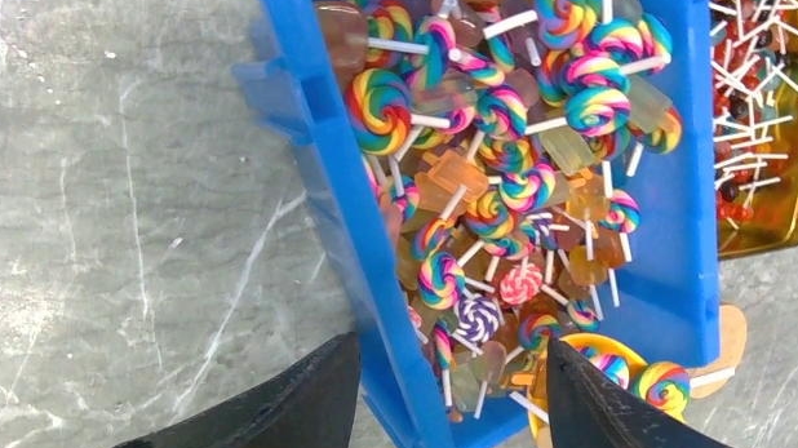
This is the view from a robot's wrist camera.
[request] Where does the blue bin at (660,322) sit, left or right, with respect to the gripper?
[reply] right
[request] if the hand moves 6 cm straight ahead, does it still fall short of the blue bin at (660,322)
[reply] yes
